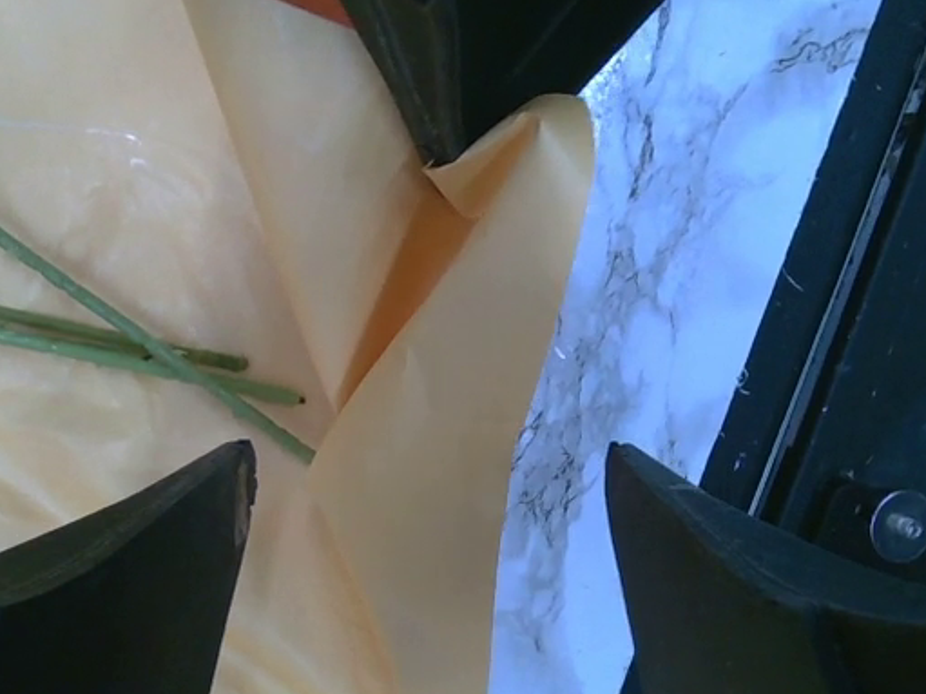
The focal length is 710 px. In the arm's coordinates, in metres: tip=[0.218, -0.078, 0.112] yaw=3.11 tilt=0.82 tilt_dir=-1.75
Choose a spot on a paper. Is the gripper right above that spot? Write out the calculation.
Paper: pixel (40, 71)
Where the gripper would land: (424, 455)
Offset right in the picture ≈ -0.109 m
Offset up in the picture ≈ 0.108 m
Picture right, in the arm's axes = (cos(yaw), sin(yaw)) = (cos(3.11), sin(3.11)) = (-1.000, 0.032)
Picture up, in the arm's axes = (-sin(yaw), cos(yaw)) = (-0.032, -1.000)
Move = offset right × picture right + offset up × picture up = -0.109 × (-1.000, 0.032) + 0.108 × (-0.032, -1.000) = (0.106, -0.111) m
New position = tip + move = (0.218, -0.078) + (0.106, -0.111) = (0.324, -0.189) m
Distance to move = √(0.106² + (-0.111)²) = 0.153 m
Lined up (within 0.02 m)? 0.153 ≥ 0.02, so no
